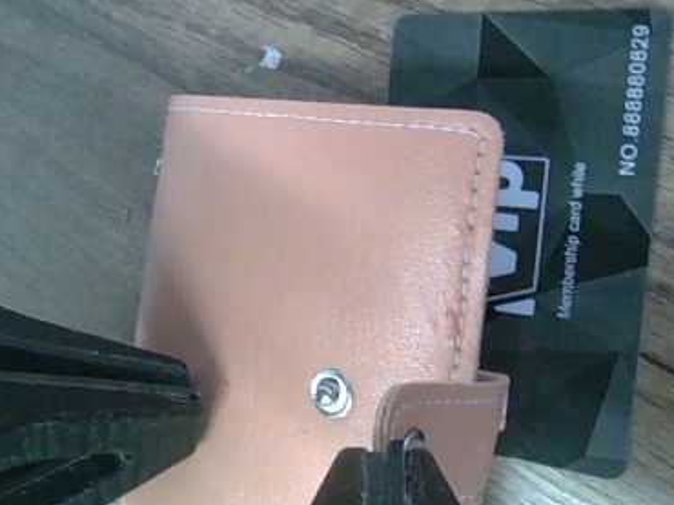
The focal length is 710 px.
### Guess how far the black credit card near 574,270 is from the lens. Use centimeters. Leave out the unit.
12.9

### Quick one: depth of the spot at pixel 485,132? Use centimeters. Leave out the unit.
11.5

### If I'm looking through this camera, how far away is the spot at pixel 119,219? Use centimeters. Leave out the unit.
18.0

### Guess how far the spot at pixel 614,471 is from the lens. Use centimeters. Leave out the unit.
12.7

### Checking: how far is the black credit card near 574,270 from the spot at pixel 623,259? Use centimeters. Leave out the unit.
0.9

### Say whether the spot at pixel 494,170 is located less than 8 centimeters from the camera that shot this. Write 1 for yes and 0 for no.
0

